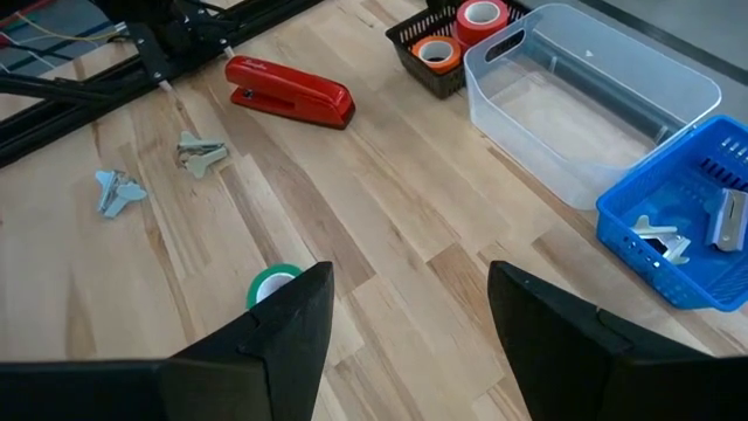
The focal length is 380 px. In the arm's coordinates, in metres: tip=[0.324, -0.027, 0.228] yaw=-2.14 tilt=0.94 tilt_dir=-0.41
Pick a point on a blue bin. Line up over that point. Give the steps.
Blue bin: pixel (666, 188)
Where the gripper would land: (454, 387)
Offset right in the image: about 0.222 m
Offset up in the image: about 0.171 m
Image right, in the arm's axes = (cos(yaw), sin(yaw)) = (cos(-2.14), sin(-2.14)) = (-0.539, -0.842)
Image up, in the arm's axes = (-sin(yaw), cos(yaw)) = (0.842, -0.539)
Move = offset right * image right + offset up * image up = 0.222 * (-0.539, -0.842) + 0.171 * (0.842, -0.539) = (0.024, -0.279) m
Target = tip + move = (0.324, -0.027) + (0.024, -0.279) = (0.348, -0.306) m
Length of the move = sqrt(0.024^2 + (-0.279)^2) = 0.280 m
Lined up before moving (within 0.02 m)? 0.280 >= 0.02, so no
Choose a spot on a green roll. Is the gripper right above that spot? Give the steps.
Green roll: pixel (278, 274)
Where the gripper would land: (454, 387)
Offset right in the image: about -0.155 m
Offset up in the image: about 0.097 m
Image right, in the arm's axes = (cos(yaw), sin(yaw)) = (cos(-2.14), sin(-2.14)) = (-0.539, -0.842)
Image up, in the arm's axes = (-sin(yaw), cos(yaw)) = (0.842, -0.539)
Move = offset right * image right + offset up * image up = -0.155 * (-0.539, -0.842) + 0.097 * (0.842, -0.539) = (0.165, 0.078) m
Target = tip + move = (0.324, -0.027) + (0.165, 0.078) = (0.489, 0.051) m
Length of the move = sqrt(0.165^2 + 0.078^2) = 0.183 m
Lined up (within 0.02 m)? 0.183 >= 0.02, so no
